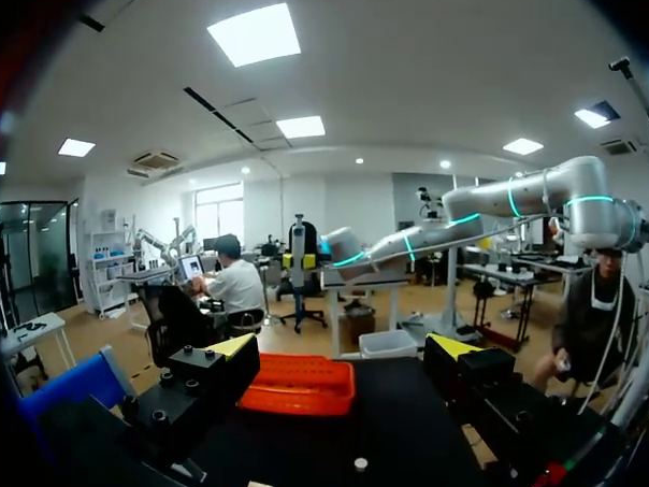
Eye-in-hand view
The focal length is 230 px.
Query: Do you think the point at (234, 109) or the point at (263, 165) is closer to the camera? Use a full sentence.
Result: Depth-wise, of the point at (234, 109) and the point at (263, 165), the nearer is the point at (234, 109).
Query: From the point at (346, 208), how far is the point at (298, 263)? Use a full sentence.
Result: Going straight from the point at (346, 208) to the point at (298, 263) covers 4.89 m.
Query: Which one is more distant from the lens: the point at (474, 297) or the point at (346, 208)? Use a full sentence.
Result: Between the point at (474, 297) and the point at (346, 208), the more distant from the lens is the point at (346, 208).
